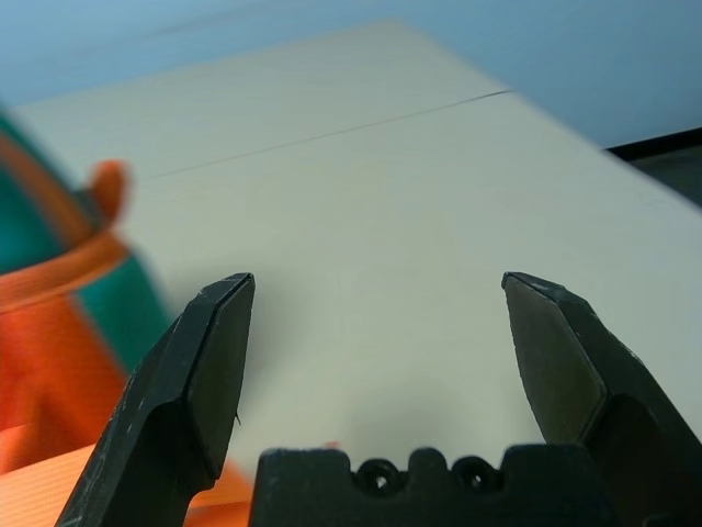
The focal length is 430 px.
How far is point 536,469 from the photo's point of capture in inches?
2.38

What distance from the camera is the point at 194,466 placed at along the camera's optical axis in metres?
0.084

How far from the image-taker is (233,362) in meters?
0.104

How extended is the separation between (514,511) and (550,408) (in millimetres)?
46

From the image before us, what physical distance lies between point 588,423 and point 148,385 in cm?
8.2

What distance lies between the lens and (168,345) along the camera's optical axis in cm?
8.8

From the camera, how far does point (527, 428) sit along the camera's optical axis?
19.4cm

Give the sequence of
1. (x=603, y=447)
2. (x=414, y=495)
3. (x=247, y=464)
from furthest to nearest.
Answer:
1. (x=247, y=464)
2. (x=603, y=447)
3. (x=414, y=495)

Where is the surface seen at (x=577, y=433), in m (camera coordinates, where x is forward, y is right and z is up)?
(0.084, 0.045, -0.033)

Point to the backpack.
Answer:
[55,286]

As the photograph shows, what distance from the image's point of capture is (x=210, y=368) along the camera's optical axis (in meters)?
0.088

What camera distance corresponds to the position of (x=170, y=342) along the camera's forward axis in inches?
3.48

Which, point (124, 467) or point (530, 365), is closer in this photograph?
point (124, 467)

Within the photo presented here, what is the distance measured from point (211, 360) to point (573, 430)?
0.075 meters

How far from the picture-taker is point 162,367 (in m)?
0.082

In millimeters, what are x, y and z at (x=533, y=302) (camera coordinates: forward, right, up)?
(105, 46, -10)

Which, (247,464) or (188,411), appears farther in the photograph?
(247,464)
